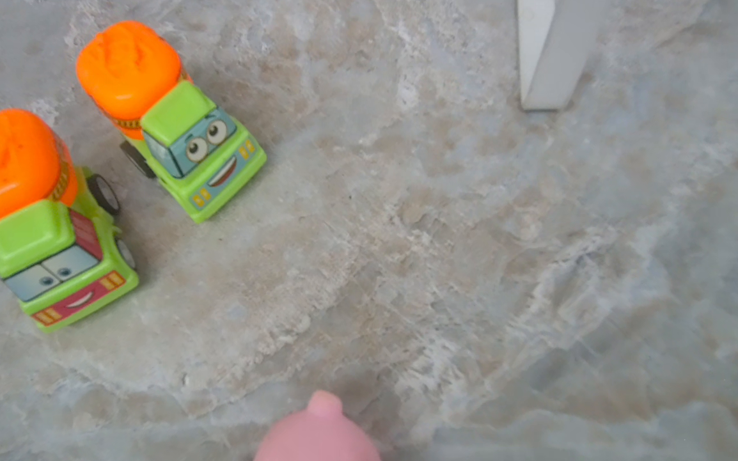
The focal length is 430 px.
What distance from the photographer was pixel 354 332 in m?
0.117

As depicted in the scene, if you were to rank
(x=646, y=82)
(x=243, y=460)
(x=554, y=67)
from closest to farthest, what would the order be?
1. (x=243, y=460)
2. (x=554, y=67)
3. (x=646, y=82)

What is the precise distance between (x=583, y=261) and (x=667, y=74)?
0.069 metres

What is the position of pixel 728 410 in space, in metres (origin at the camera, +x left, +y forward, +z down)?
(-0.083, 0.106, 0.040)

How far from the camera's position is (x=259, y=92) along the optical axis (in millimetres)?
155

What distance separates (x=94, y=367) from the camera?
0.376 ft

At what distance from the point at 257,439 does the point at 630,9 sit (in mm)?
176

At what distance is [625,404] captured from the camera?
107 millimetres

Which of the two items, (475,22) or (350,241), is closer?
(350,241)

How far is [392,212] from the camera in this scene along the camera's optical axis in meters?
0.132

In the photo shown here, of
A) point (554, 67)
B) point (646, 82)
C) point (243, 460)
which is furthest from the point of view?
point (646, 82)

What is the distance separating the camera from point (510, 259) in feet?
0.408

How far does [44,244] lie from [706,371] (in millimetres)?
164

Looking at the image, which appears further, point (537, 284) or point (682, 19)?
point (682, 19)

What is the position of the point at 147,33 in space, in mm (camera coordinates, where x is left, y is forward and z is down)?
(62, 120, -51)

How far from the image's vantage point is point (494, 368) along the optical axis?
0.365ft

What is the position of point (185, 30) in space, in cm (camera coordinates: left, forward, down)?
(7.4, 17.2, -7.4)

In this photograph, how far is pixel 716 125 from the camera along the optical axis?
0.140 meters

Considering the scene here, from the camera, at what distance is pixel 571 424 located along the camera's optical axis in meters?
0.105

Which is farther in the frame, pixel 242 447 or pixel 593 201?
pixel 593 201

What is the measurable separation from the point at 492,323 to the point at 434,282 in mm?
18

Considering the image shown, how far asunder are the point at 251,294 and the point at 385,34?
0.101 m

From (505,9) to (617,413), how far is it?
12.9cm
